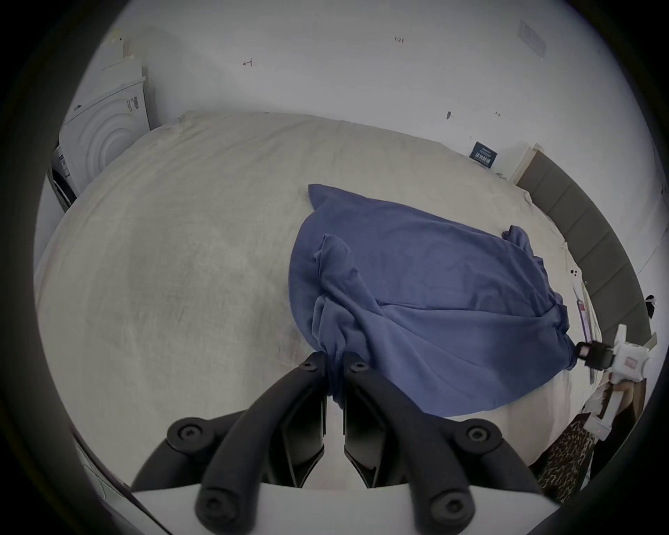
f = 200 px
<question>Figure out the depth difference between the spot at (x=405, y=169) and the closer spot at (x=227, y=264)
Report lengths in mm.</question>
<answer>231 mm</answer>
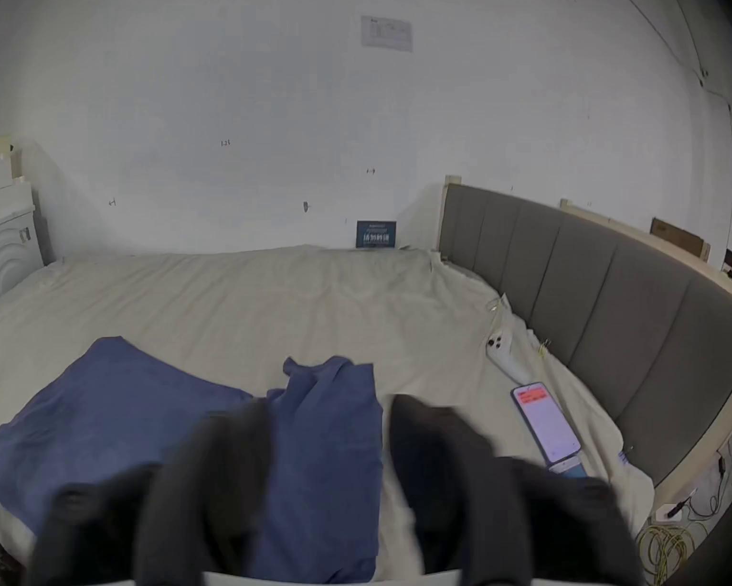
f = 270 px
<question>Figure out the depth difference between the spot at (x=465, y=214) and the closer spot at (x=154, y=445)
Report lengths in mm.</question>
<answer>634 mm</answer>
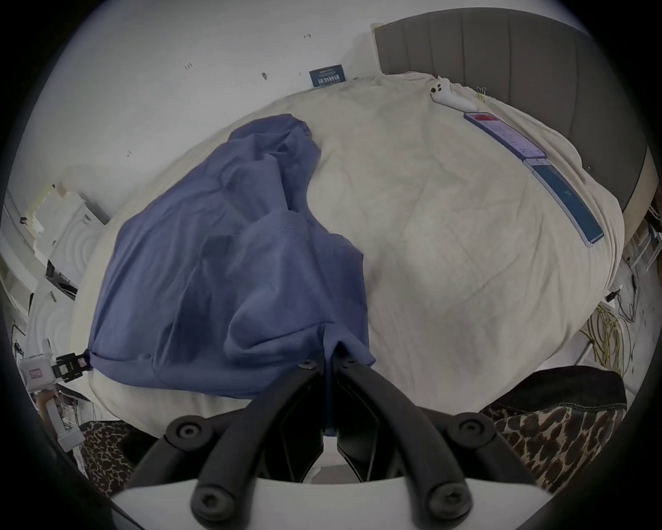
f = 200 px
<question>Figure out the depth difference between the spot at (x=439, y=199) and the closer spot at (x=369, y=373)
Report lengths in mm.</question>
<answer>83 mm</answer>
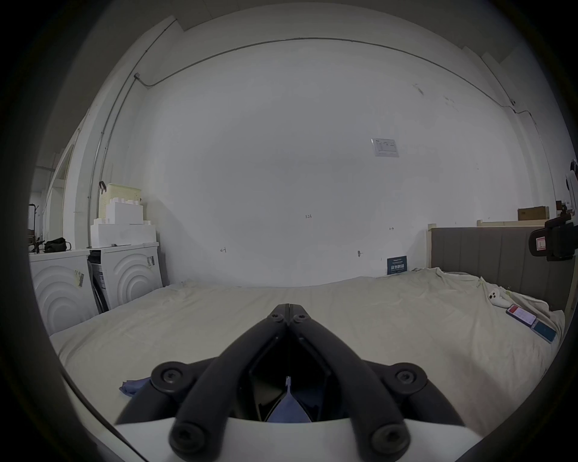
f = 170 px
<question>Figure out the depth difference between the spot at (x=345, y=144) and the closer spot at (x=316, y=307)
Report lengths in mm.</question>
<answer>399 mm</answer>
